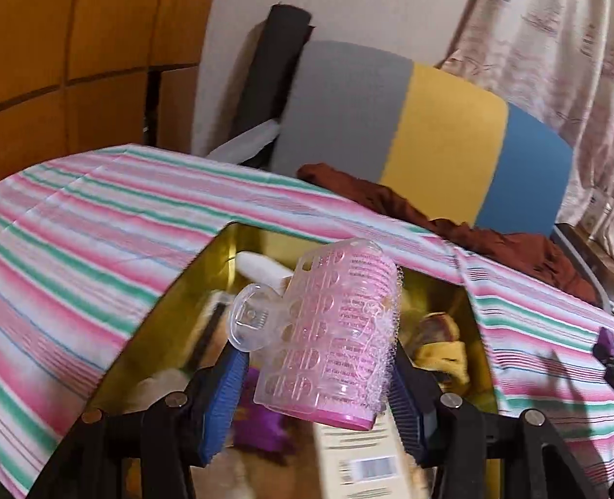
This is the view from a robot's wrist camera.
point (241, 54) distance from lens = 43.0 inches
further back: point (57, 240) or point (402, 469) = point (57, 240)
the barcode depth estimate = 5.1 inches
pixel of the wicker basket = not found
